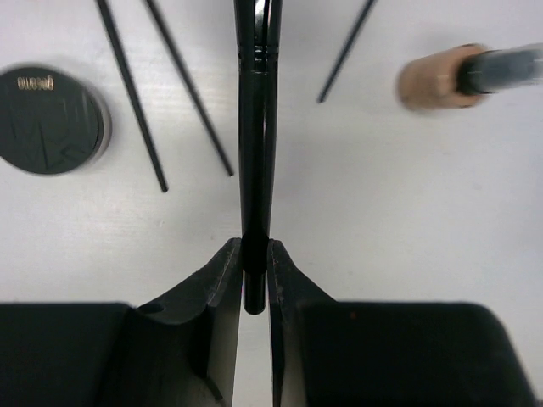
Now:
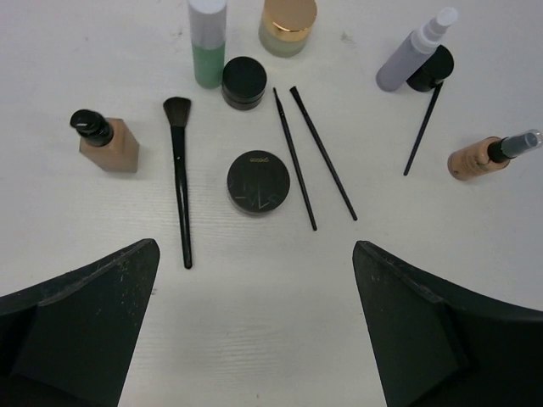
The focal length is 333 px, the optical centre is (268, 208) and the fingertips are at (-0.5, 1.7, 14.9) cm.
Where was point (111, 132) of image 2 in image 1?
out of view
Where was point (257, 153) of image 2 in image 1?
[32, 71]
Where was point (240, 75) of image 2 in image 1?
out of view
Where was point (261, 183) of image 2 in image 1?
[45, 127]
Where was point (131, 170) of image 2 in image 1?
out of view
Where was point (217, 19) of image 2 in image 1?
out of view
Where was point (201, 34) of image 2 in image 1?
out of view
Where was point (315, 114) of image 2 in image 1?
out of view
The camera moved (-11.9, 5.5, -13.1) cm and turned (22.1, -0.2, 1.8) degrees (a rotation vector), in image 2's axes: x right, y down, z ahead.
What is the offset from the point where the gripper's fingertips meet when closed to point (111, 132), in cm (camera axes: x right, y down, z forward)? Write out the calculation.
Match in image 1: out of view, so can't triangulate
Estimated depth ≈ 25.9 cm
Right of the camera = (x − centre x) × depth ÷ focal length = (111 − 268) × 25.9 ÷ 333 = -12.2 cm
Down from the camera = (y − centre y) × depth ÷ focal length = (132 − 208) × 25.9 ÷ 333 = -5.9 cm
From the fingertips = (right, down, depth) − fingertips = (-12.2, -5.9, 25.9) − (-0.5, 1.7, 14.9) = (-11.7, -7.6, 11.0) cm
Between the fingers? no
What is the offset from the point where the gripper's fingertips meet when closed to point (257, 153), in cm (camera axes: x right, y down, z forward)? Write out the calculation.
Match in image 1: (32, 71)
Lens distortion: small
Corrected for the turn = (32, 71) rotated by (-22.1, 0.2, -1.8) degrees = (49, 213)
Shift in x = 49 − 257 = -208 px
Pixels from centre = 49 − 268 = -219 px
Depth = (focal length × move right − pixels from centre × move ahead) ÷ shift = (333 × (-11.9) − (-219) × (-13.1)) ÷ (-208) = (-3962.7 − 2868.9) ÷ (-208) = -6831.6 ÷ (-208) = 32.8 cm
Right of the camera = (x − centre x) × depth ÷ focal length = (257 − 268) × 32.8 ÷ 333 = -1.1 cm
Down from the camera = (y − centre y) × depth ÷ focal length = (153 − 208) × 32.8 ÷ 333 = -5.4 cm
From the fingertips = (right, down, depth) − fingertips = (-1.1, -5.4, 32.8) − (-0.5, 1.7, 14.9) = (-0.6, -7.1, 17.9) cm
Between the fingers? no
